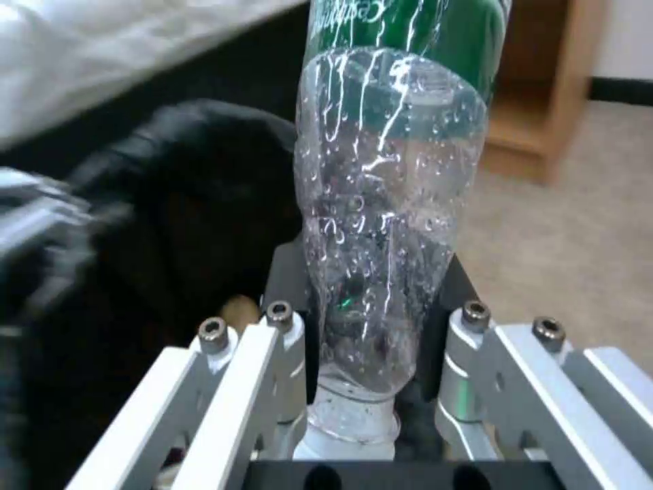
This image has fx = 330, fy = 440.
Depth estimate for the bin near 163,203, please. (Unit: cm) 26.9
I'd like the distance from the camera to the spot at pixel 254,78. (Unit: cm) 66.1
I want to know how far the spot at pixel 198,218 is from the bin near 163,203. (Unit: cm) 3.2
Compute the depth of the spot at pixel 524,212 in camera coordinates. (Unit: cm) 66.3
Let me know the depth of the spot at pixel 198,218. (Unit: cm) 29.5
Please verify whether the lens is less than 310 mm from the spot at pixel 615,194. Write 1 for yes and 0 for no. 0
